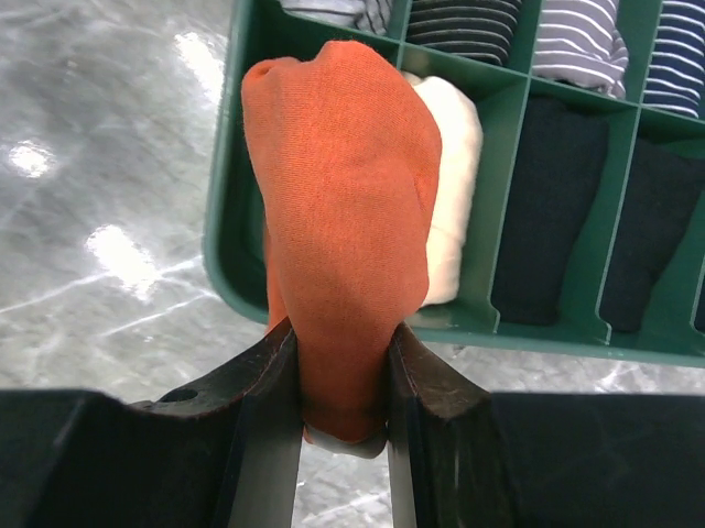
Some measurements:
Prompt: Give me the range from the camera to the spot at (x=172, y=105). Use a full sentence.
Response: The spot at (x=172, y=105) appears at a camera distance of 0.222 m.

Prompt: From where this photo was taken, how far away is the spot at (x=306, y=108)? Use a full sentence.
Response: From where the picture was taken, the spot at (x=306, y=108) is about 0.099 m away.

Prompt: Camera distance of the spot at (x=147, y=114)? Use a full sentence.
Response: The spot at (x=147, y=114) lies at roughly 0.221 m from the camera.

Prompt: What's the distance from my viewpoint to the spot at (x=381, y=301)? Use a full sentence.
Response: From where the picture was taken, the spot at (x=381, y=301) is about 0.109 m away.

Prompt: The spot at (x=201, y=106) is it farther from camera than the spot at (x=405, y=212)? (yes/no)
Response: Yes

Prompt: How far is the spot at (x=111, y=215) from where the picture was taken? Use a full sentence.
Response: The distance from the camera to the spot at (x=111, y=215) comes out to 0.223 m.

